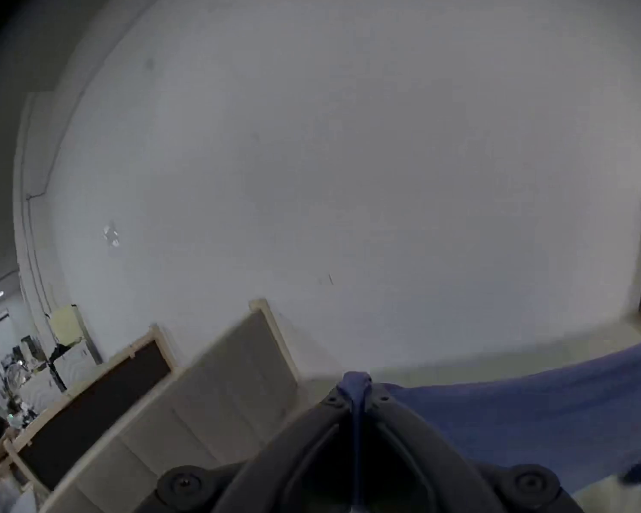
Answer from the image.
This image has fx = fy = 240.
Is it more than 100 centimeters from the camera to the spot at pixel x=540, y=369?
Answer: nope
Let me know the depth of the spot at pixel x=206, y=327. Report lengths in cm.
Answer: 106.7
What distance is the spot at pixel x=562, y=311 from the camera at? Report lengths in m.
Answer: 0.516
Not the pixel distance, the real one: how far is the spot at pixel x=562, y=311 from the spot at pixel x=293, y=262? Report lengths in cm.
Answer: 94.4
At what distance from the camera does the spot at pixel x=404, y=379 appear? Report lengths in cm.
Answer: 70.0
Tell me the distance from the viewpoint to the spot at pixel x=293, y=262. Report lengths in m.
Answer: 0.815
